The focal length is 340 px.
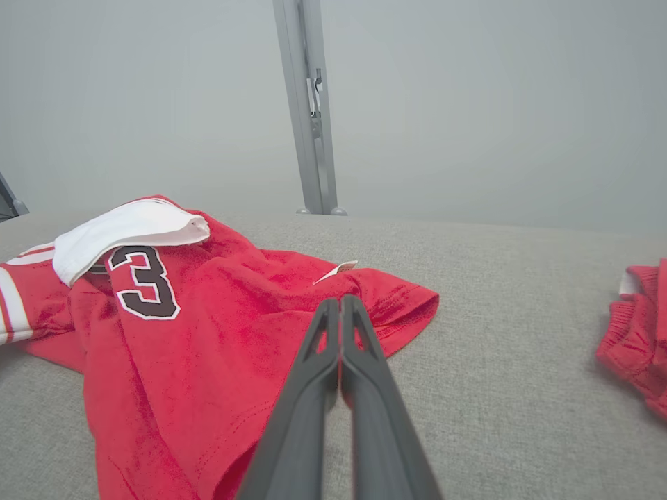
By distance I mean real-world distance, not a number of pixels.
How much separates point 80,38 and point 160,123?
8.54 inches

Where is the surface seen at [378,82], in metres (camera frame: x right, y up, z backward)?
(0.073, 0.276, -0.588)

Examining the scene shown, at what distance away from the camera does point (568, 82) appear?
19.93 inches

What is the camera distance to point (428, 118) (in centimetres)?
59.0

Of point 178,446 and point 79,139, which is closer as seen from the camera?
point 178,446

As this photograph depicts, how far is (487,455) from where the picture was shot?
0.508 feet

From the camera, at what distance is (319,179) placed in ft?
2.335

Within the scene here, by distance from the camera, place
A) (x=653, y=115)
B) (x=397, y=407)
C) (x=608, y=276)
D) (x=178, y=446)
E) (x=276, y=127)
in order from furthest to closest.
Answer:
(x=276, y=127)
(x=653, y=115)
(x=608, y=276)
(x=178, y=446)
(x=397, y=407)

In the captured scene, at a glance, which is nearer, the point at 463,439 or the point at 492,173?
the point at 463,439

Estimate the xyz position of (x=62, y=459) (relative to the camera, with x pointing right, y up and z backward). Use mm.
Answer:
(-147, -113, -173)

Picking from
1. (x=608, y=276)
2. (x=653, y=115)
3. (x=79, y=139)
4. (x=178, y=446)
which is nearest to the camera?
(x=178, y=446)

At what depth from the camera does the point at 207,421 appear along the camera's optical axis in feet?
0.511

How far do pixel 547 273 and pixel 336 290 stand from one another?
0.181 meters

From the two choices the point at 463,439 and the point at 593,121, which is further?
the point at 593,121

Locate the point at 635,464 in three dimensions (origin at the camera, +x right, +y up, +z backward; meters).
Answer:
(0.139, -0.098, -0.144)

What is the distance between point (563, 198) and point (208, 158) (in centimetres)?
68.8

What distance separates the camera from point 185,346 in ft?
0.717

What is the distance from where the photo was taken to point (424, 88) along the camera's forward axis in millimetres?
571

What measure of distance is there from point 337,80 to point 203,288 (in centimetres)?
47.8

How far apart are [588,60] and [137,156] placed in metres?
0.872

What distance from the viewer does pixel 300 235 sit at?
370 mm

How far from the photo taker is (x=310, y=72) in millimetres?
618

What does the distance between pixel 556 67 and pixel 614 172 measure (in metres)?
0.188
